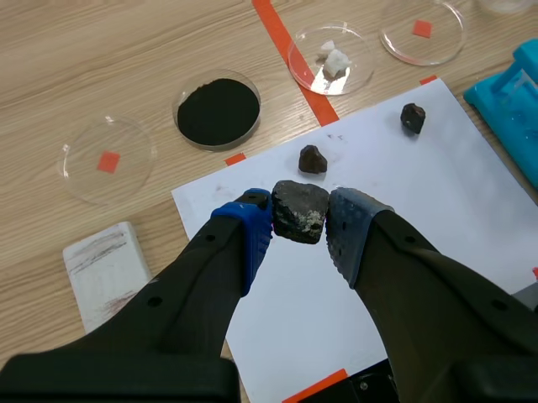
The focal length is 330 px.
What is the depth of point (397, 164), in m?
0.312
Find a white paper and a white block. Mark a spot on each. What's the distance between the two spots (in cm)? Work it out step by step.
White paper: at (471, 193), depth: about 30.1 cm
White block: at (108, 270), depth: about 27.8 cm
Offset across the image: about 32.8 cm
Depth offset = 30.1 - 27.8 = 2.3 cm
Total distance = sqrt(offset across the image^2 + depth offset^2) = sqrt(32.8^2 + 2.3^2) = 32.9 cm
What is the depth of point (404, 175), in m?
0.308
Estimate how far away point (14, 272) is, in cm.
29.3
